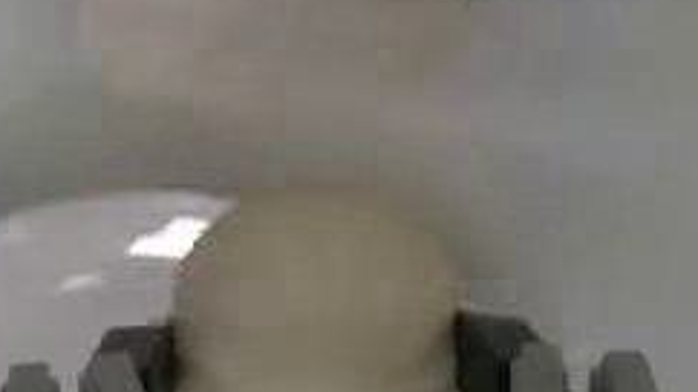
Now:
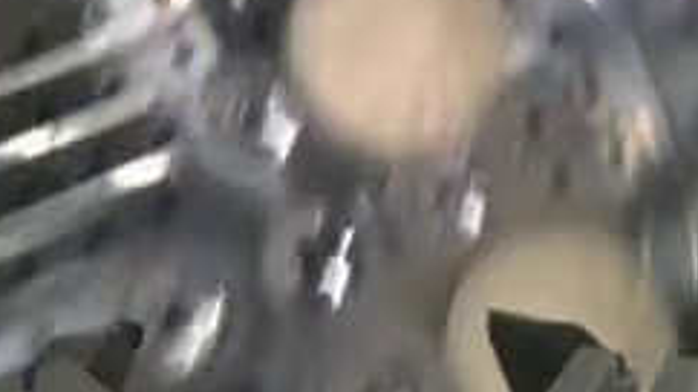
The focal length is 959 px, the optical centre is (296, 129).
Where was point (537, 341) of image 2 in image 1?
on the gripper
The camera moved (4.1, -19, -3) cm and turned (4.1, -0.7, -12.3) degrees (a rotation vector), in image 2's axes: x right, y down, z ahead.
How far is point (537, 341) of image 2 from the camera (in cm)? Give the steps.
Same point in image 1: it moves with the camera, so can't triangulate
Depth by eye ≈ 20.9 cm
